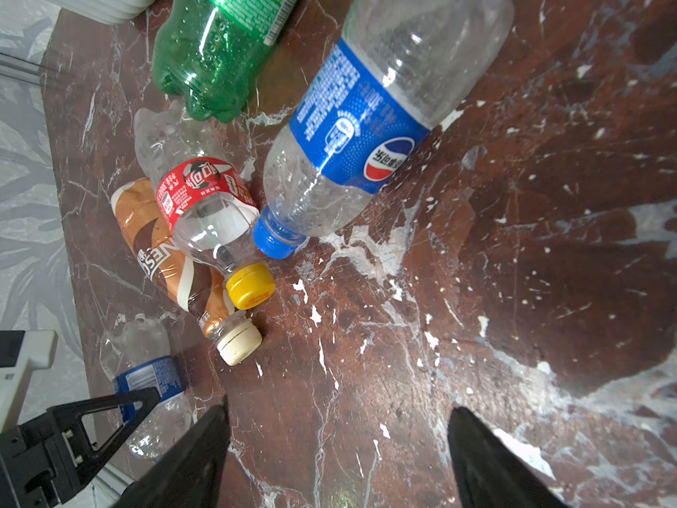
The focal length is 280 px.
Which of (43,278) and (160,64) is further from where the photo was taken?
(43,278)

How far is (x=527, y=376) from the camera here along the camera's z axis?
0.136m

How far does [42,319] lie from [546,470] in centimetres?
80.4

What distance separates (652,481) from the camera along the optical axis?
11.5 centimetres

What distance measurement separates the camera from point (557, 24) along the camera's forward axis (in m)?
0.121

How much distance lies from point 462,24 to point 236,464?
35.0 cm

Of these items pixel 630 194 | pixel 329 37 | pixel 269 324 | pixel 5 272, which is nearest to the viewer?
pixel 630 194

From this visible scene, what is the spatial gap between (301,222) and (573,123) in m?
0.127

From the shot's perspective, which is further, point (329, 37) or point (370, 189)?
point (329, 37)

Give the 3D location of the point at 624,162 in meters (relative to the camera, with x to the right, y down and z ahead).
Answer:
(0.111, -0.033, 0.113)

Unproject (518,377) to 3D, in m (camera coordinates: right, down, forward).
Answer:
(0.087, 0.056, 0.138)

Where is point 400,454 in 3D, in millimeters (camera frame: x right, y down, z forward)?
(38, 116, 177)

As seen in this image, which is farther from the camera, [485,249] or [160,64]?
[160,64]

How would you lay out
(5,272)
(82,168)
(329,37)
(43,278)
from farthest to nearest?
(43,278), (5,272), (82,168), (329,37)

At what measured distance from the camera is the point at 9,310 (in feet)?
1.718

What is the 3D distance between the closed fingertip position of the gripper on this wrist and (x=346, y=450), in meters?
0.132

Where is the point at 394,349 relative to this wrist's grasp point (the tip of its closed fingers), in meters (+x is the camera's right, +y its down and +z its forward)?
(0.036, 0.003, 0.080)

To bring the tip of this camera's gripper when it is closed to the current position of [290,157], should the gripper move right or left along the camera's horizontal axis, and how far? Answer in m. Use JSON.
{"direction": "left", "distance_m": 0.021}

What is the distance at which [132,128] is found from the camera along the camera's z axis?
0.346m

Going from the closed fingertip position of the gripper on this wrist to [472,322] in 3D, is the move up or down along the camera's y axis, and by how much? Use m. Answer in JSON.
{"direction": "up", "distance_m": 0.018}

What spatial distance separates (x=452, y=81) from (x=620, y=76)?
0.210 feet

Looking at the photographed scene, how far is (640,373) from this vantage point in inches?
4.51

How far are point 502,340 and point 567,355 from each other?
2.5cm

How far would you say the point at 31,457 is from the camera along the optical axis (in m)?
0.209

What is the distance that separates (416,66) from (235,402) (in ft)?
0.938

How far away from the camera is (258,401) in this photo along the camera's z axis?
250 millimetres

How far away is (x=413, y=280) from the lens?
164mm
